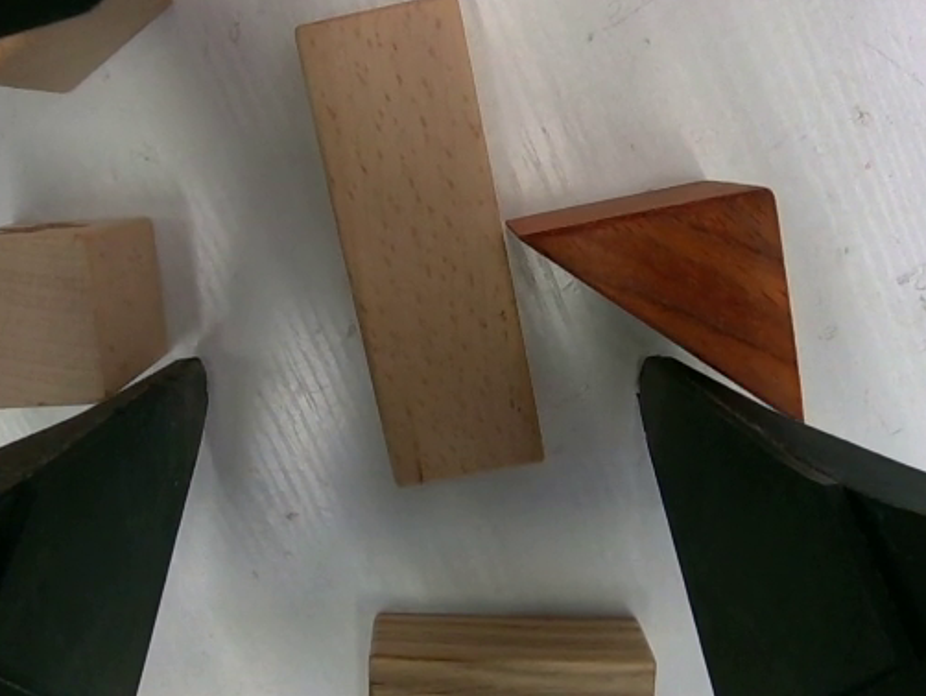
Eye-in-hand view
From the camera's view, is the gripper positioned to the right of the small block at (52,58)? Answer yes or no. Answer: Yes
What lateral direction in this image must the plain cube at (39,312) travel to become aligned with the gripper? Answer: Right
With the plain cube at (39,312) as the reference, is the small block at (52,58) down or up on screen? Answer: Up
